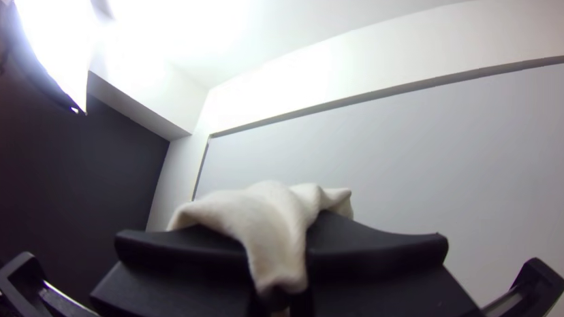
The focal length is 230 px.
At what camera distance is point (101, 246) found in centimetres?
114.3

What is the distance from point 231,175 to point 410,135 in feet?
2.530

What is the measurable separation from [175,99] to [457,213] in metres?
1.545

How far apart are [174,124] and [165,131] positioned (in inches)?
7.11

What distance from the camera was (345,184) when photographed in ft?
2.361

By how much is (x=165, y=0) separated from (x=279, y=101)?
2.643ft

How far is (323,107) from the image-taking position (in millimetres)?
878

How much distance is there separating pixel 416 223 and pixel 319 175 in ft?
1.194

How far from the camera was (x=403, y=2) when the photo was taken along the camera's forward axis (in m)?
0.713

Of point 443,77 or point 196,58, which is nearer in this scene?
point 443,77

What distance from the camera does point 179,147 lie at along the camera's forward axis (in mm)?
1505

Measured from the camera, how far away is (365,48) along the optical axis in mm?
849

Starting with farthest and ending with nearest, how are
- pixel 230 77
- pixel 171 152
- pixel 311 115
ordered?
1. pixel 171 152
2. pixel 230 77
3. pixel 311 115

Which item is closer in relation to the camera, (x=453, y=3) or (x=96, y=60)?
(x=453, y=3)

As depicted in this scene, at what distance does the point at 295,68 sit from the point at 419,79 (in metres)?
0.596

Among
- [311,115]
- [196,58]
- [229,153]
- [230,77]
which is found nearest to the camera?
[311,115]

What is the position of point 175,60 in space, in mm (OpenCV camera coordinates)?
(-688, -619, 1293)

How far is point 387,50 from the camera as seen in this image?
77.6 cm

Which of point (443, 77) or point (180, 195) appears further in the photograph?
point (180, 195)

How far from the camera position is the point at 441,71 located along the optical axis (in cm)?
60.9

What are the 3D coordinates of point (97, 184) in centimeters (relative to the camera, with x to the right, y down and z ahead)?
(-122.3, 20.4, 119.6)

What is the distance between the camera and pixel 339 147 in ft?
2.563

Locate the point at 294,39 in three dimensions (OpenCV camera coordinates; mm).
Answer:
(61, -579, 1032)
